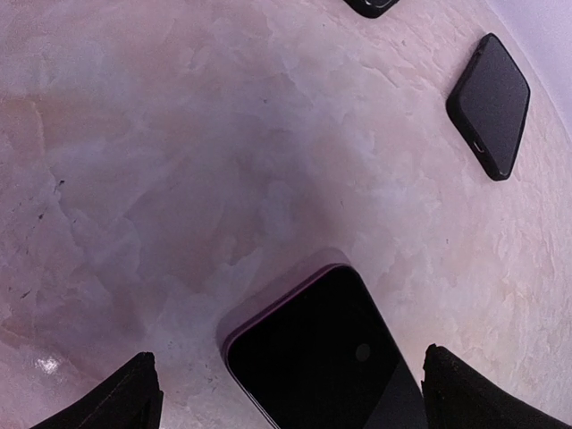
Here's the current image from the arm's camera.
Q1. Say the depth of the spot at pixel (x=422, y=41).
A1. approx. 191 millimetres

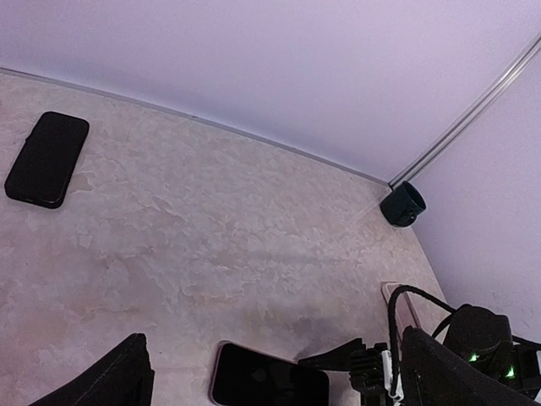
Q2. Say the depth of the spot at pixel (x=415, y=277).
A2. approx. 609 millimetres

